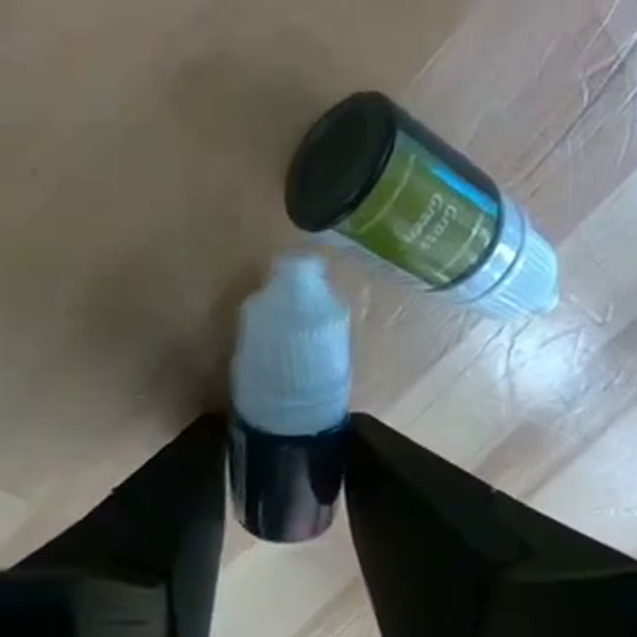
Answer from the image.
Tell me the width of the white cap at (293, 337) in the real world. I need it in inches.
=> roughly 0.6 in
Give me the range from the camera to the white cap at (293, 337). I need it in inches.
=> roughly 3.4 in
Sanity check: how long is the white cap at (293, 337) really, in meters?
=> roughly 0.026 m
